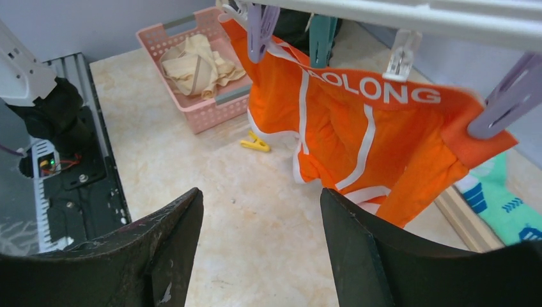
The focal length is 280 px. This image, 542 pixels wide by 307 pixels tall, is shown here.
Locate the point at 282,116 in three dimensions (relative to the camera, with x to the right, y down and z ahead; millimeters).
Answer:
(15, -52, 368)

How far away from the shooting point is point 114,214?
46.3 centimetres

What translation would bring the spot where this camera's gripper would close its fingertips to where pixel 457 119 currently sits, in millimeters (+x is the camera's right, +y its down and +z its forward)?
(122, -43, 25)

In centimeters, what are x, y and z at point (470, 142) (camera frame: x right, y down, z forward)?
(12.5, -0.8, 17.1)

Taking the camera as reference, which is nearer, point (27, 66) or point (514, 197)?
point (27, 66)

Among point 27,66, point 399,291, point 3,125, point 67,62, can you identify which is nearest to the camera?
point 399,291

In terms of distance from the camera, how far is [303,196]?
486 millimetres

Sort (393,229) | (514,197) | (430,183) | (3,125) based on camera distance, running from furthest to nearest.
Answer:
(3,125), (514,197), (430,183), (393,229)

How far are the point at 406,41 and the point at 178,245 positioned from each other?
17.1cm

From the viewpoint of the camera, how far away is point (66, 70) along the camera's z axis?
26.22 inches

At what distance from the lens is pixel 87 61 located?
2.348 ft

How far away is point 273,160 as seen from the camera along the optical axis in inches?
20.75

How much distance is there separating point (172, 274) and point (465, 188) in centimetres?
53.6

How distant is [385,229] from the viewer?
9.0cm

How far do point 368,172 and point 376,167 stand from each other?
15mm

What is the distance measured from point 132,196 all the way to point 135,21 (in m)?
0.488

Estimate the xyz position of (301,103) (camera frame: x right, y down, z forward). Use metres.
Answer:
(0.036, -0.063, 0.335)

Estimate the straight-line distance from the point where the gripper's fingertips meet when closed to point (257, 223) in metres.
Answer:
0.323

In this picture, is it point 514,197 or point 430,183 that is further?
point 514,197

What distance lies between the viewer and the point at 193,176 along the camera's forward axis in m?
0.507

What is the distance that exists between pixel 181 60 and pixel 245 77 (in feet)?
0.480

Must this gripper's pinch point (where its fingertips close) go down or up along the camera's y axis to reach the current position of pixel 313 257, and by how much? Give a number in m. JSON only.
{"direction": "down", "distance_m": 0.138}

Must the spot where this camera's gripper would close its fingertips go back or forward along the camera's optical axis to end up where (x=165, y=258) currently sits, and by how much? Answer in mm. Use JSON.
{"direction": "back", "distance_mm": 57}

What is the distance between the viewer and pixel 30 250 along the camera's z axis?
42.4cm

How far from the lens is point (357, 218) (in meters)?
0.099

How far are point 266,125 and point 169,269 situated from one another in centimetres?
30.0

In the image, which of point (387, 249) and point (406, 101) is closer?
point (387, 249)
